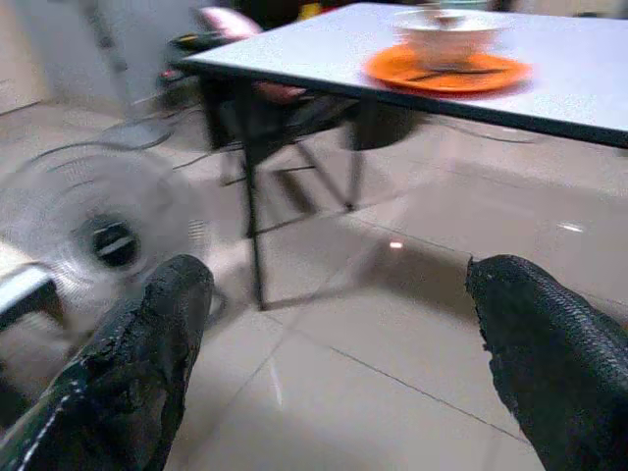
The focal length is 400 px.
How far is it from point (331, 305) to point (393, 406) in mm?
299

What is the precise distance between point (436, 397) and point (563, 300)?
0.90m

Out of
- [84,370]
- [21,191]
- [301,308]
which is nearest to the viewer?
[84,370]

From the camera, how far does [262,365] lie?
93.4 cm

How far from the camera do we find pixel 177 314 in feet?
0.26

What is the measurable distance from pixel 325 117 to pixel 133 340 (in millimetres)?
938

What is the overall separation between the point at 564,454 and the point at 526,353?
0.055 feet

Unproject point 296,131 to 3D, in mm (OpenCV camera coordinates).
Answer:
(-38, -220, 865)

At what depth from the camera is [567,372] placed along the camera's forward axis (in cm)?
6.5

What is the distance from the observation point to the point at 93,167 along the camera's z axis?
2.667ft

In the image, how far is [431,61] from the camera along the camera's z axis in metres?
0.54

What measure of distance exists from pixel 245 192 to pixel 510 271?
2.537 ft

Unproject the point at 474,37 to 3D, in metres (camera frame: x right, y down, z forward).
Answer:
(0.196, -0.240, 0.485)

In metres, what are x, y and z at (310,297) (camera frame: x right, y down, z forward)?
(-0.011, 0.175, 1.079)

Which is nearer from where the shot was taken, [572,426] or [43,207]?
[572,426]

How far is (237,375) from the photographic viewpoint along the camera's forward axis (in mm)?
917

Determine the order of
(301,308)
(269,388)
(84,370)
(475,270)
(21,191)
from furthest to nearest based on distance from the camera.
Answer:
(301,308) → (269,388) → (21,191) → (475,270) → (84,370)

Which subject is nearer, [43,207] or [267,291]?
[43,207]

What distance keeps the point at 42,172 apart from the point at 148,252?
0.810 feet

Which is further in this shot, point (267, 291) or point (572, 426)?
point (267, 291)

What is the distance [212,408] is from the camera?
869 millimetres

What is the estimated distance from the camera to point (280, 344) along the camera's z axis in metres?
0.97

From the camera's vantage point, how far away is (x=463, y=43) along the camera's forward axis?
19.47 inches
